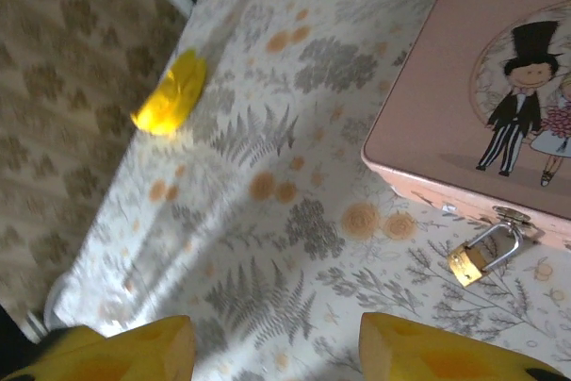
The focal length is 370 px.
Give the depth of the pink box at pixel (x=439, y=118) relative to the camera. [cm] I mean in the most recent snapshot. 28.8 centimetres.
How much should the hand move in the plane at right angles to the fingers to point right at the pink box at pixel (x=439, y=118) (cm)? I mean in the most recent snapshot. Right 13.2 centimetres, up 0.3 centimetres.
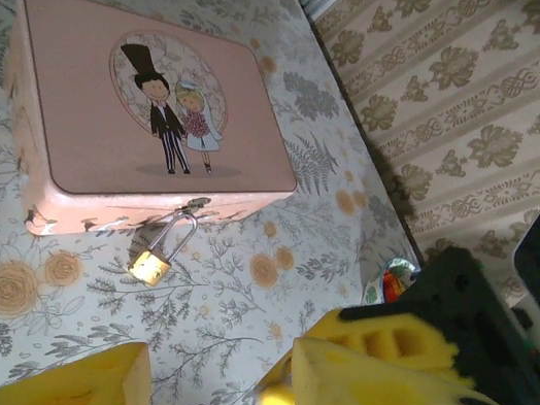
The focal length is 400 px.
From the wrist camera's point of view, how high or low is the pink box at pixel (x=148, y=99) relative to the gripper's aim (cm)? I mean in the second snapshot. Up 1.2 centimetres.
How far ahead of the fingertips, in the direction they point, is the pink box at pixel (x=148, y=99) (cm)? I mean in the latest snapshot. 26.8 centimetres.
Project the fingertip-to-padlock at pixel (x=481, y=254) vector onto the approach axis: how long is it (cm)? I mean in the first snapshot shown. 19.2 centimetres.
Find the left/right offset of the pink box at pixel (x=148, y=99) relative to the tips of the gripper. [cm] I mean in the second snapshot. Left 5.6 centimetres.
